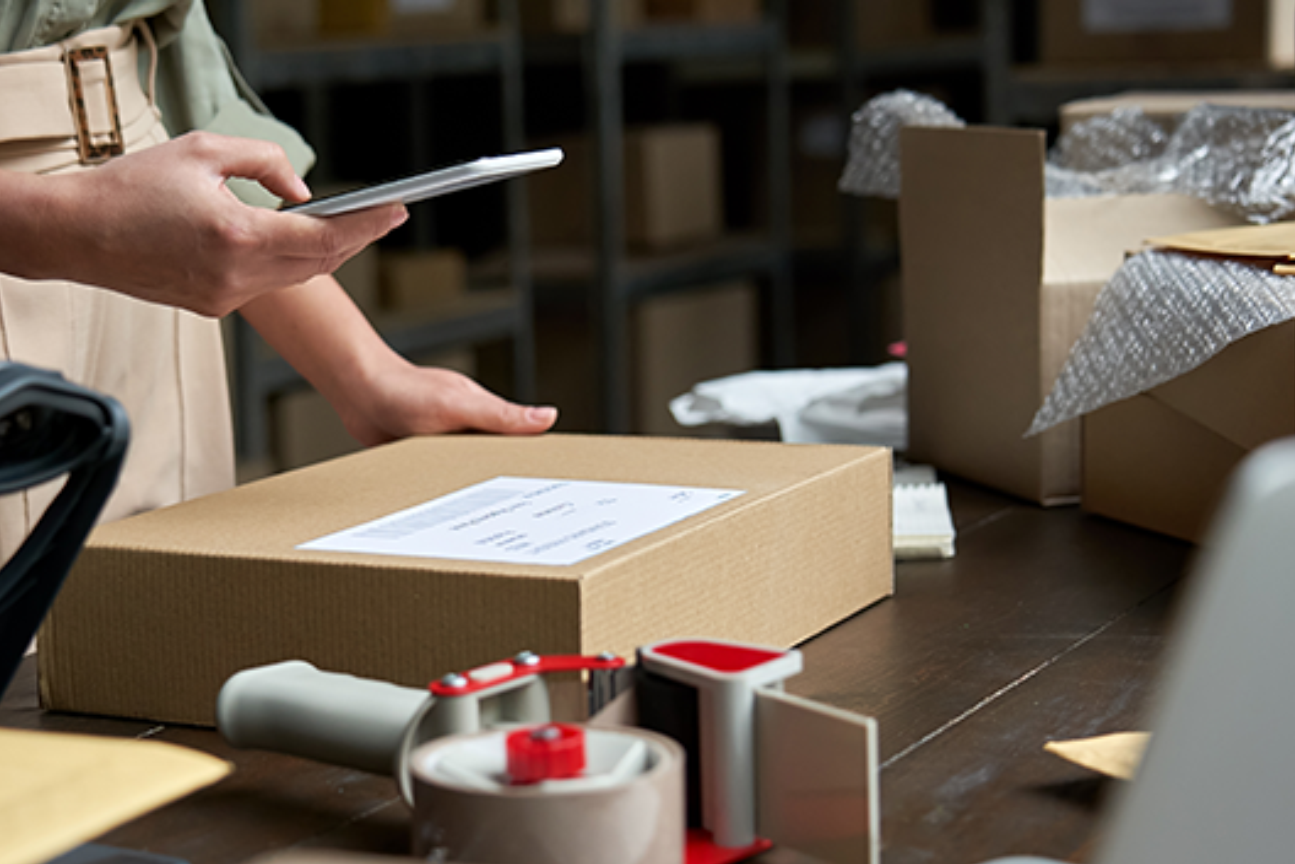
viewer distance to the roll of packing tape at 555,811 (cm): 90.1
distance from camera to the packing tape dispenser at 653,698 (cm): 102.5
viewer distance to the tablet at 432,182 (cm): 127.0
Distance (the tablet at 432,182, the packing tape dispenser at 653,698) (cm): 34.8
